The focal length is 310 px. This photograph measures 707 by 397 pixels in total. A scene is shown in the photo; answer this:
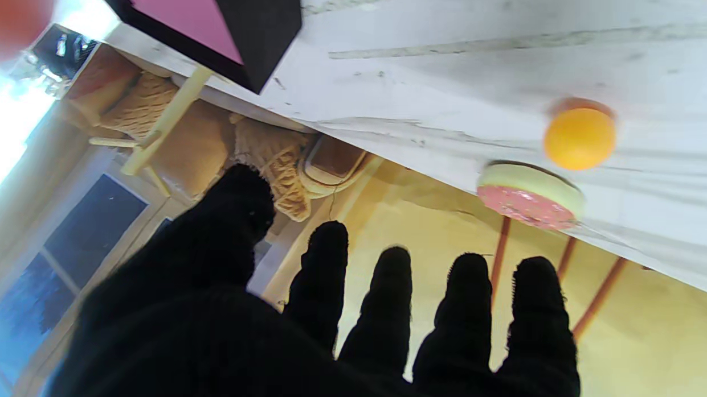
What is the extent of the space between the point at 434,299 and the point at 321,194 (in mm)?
264

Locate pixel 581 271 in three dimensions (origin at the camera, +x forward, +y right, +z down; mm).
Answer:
(431, 320, 103)

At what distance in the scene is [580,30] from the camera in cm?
15.7

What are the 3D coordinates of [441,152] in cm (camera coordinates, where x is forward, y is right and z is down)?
(35.8, 10.2, -5.3)

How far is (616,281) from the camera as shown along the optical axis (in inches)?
16.43

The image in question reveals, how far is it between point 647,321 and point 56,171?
1239mm

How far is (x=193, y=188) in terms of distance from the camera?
2.127 ft

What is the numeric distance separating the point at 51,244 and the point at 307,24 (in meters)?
0.821

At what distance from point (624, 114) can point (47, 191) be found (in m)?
1.101

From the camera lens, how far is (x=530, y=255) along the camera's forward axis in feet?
1.483

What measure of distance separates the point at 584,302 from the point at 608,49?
0.386 metres

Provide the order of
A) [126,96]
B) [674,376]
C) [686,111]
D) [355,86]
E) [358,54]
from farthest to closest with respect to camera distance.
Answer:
1. [126,96]
2. [674,376]
3. [355,86]
4. [358,54]
5. [686,111]

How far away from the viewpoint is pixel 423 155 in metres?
0.394

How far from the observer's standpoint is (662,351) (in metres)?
0.381

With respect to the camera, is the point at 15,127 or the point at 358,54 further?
the point at 15,127

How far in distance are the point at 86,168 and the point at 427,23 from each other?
0.918m

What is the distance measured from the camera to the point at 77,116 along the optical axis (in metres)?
0.818

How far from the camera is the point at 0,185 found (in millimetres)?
774

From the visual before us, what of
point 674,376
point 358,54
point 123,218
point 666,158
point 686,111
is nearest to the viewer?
point 686,111

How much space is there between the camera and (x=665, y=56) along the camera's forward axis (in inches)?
5.81

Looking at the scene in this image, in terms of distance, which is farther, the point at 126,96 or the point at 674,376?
the point at 126,96

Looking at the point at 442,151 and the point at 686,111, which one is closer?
the point at 686,111

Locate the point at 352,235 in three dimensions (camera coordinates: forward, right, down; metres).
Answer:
(0.526, -0.002, 0.062)
